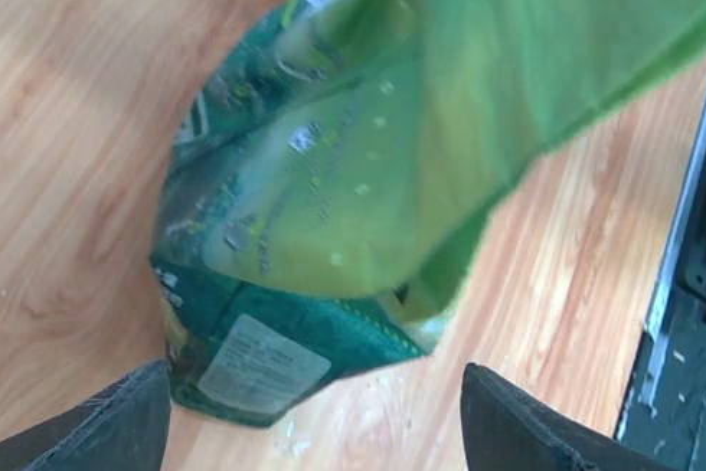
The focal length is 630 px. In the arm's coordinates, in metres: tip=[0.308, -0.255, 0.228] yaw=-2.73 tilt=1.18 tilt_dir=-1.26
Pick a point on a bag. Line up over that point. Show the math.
Bag: pixel (441, 61)
Spot straight below the gripper: (213, 435)
Gap right in the picture ~ 0.020 m
Gap up in the picture ~ 0.068 m
Picture right, in the arm's axes = (cos(yaw), sin(yaw)) = (cos(-2.73), sin(-2.73)) = (-0.916, -0.400)
Picture up, in the arm's axes = (-sin(yaw), cos(yaw)) = (0.400, -0.916)
Move = gap right * picture right + gap up * picture up = 0.020 * (-0.916, -0.400) + 0.068 * (0.400, -0.916) = (0.009, -0.070) m
Target = tip + move = (0.308, -0.255) + (0.009, -0.070) = (0.317, -0.325) m
Distance to move = sqrt(0.009**2 + (-0.070)**2) = 0.071 m
Lined up before the move (within 0.02 m)? 0.071 >= 0.02, so no
